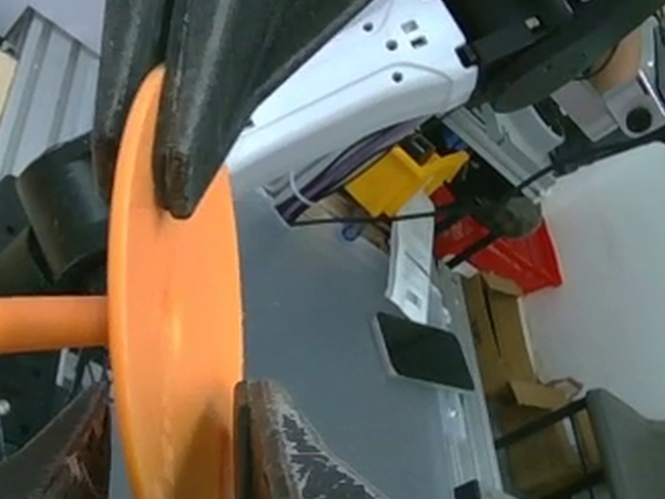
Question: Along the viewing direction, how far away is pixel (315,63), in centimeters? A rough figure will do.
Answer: 48 cm.

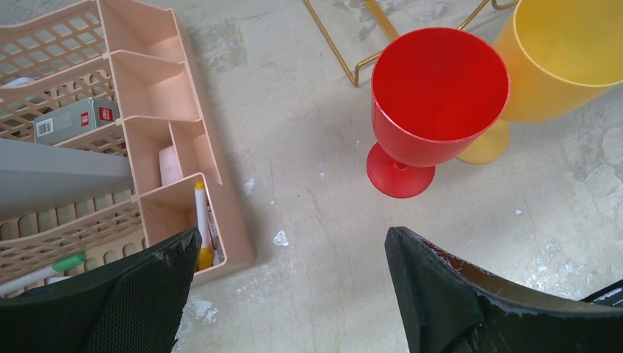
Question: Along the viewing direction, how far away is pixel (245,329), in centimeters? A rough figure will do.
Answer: 32 cm.

